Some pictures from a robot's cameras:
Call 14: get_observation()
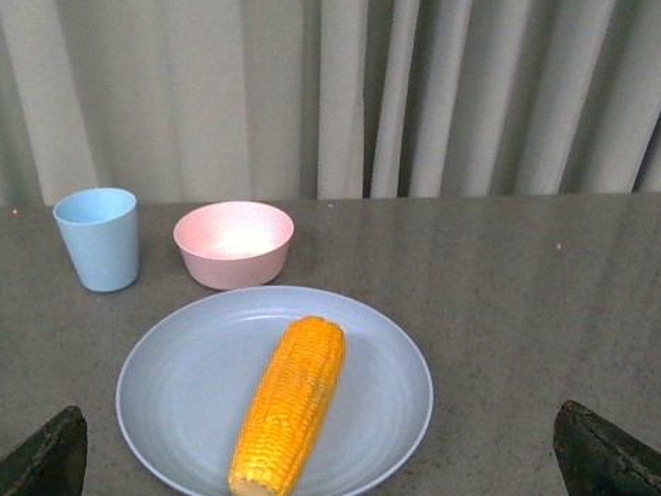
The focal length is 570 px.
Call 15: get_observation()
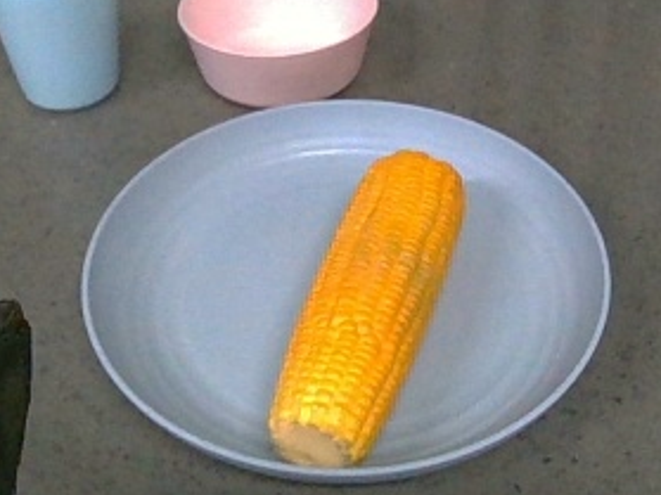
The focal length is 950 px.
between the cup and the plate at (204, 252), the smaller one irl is the cup.
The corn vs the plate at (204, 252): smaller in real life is the corn.
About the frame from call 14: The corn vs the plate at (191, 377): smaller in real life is the corn.
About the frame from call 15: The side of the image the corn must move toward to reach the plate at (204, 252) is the left.
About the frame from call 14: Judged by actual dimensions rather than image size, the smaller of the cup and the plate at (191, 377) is the cup.
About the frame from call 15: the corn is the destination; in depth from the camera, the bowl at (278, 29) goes closer
